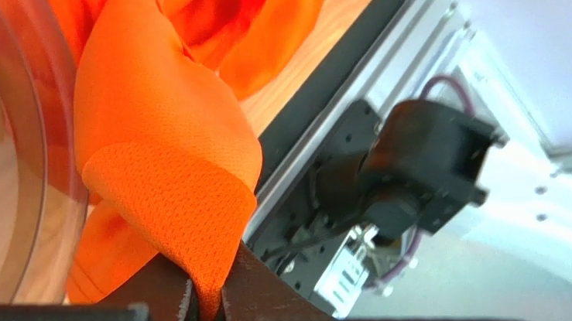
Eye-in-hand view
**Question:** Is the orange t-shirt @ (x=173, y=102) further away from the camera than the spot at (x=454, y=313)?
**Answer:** nope

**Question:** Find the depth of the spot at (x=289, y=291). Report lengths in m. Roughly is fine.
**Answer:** 0.09 m

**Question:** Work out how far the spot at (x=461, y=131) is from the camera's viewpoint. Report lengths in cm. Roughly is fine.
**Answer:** 36 cm

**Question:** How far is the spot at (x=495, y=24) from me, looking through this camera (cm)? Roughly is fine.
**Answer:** 62 cm

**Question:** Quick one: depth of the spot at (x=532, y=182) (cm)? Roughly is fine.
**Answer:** 34 cm

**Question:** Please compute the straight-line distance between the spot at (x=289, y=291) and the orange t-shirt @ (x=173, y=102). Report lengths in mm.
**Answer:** 66 mm

